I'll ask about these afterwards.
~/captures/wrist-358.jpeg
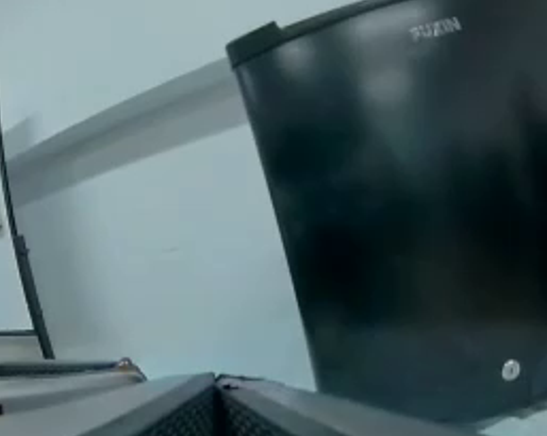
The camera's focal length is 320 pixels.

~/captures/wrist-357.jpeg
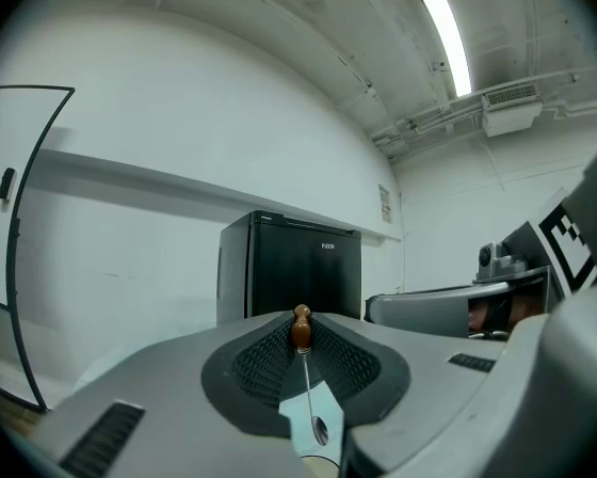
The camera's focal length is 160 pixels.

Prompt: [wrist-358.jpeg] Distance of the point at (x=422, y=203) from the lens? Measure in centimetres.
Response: 29.6 centimeters

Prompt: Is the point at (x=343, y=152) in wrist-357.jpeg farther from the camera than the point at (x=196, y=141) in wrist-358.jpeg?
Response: yep

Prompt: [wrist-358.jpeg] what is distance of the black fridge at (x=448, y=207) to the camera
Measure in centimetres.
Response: 29.1 centimeters

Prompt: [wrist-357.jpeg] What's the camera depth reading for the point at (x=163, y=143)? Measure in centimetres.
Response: 56.5 centimeters

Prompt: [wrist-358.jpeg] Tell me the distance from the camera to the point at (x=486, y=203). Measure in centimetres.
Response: 28.4 centimeters

